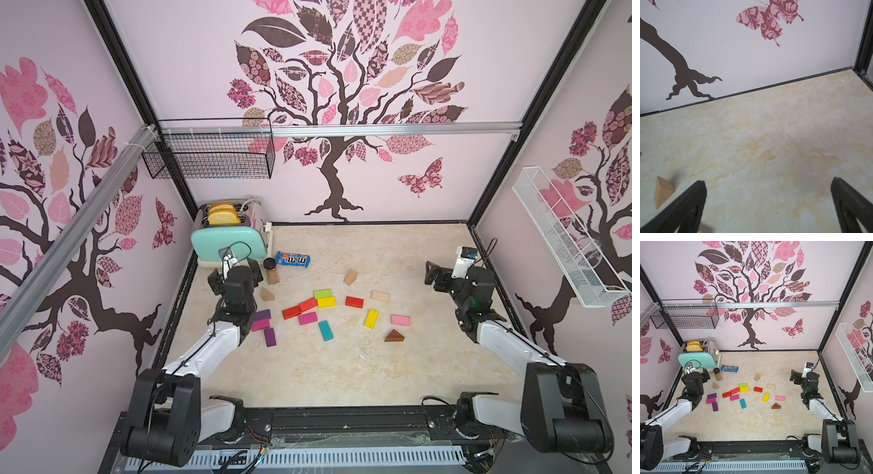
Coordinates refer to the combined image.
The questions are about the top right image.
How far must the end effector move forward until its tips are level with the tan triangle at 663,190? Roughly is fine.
About 0.11m
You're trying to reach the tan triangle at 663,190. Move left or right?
Left
